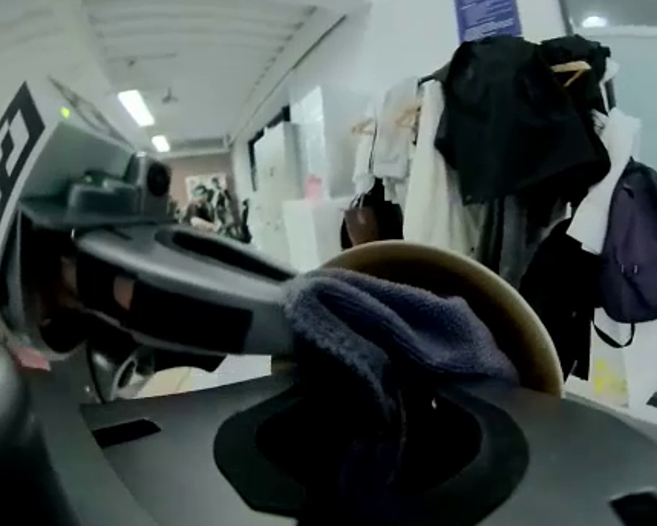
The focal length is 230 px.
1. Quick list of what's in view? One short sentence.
A robot gripper, a dark blue-grey cloth, a round tan object like a bowl, hanging clothes, bags and white cabinets.
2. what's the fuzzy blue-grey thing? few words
a towel-like cloth
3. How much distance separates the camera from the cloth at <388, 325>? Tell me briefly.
That's 0.09 m.
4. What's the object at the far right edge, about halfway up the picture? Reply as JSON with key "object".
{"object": "dark purple backpack"}
